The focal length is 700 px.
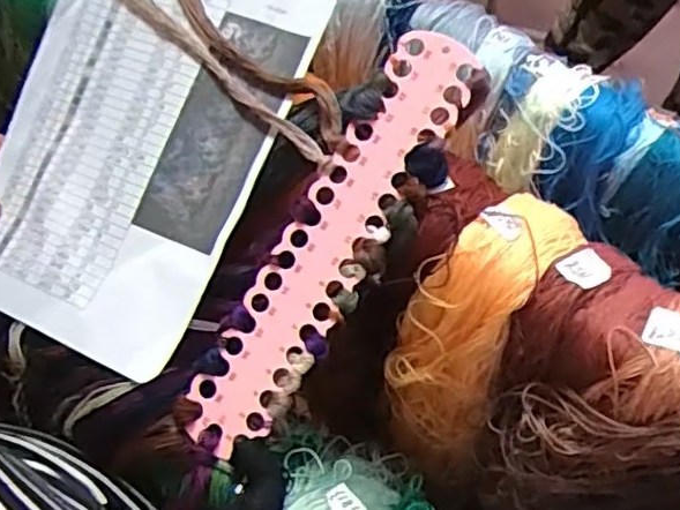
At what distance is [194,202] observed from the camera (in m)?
0.479

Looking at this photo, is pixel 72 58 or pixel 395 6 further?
pixel 395 6

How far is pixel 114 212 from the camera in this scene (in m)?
0.495

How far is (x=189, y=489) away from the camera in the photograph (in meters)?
0.438

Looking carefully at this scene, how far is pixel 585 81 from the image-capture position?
0.548 m

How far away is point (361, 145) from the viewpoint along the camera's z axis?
0.441m

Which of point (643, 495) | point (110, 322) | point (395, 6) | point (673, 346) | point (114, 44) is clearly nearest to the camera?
point (673, 346)

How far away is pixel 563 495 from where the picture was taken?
0.457 metres

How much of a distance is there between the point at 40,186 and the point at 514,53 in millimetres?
386

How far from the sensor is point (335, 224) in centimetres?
43.8

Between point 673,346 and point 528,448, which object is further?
point 528,448

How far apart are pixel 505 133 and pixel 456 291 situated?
0.210 metres

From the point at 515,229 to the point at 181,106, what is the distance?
9.73 inches

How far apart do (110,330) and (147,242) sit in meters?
0.064

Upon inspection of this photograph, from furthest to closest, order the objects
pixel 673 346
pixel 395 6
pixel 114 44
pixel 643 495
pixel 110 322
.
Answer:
pixel 395 6, pixel 114 44, pixel 110 322, pixel 643 495, pixel 673 346

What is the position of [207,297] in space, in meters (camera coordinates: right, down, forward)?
(-0.089, 0.028, 0.468)

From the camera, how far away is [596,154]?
541 mm

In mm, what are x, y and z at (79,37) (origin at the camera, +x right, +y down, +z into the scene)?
(-204, -170, 550)

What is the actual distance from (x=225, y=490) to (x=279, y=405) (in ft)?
0.204

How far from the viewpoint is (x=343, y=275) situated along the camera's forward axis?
432 millimetres

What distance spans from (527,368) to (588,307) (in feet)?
0.207

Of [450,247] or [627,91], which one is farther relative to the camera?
[627,91]

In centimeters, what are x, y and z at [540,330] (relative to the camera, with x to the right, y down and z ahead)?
(11.9, 4.5, 40.8)
